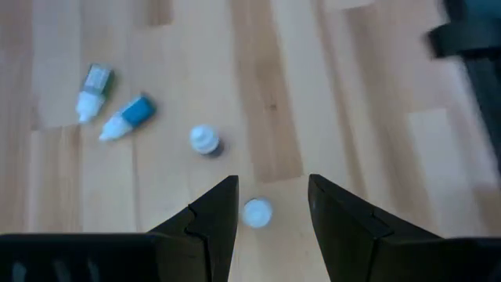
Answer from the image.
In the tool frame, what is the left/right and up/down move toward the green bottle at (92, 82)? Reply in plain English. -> The alignment correction needed for the green bottle at (92, 82) in the gripper's own frame is 5.4 inches left and 1.3 inches up.
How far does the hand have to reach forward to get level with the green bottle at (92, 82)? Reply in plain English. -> Measured along the approach axis, the fingertips are short of the green bottle at (92, 82) by 4.1 inches.
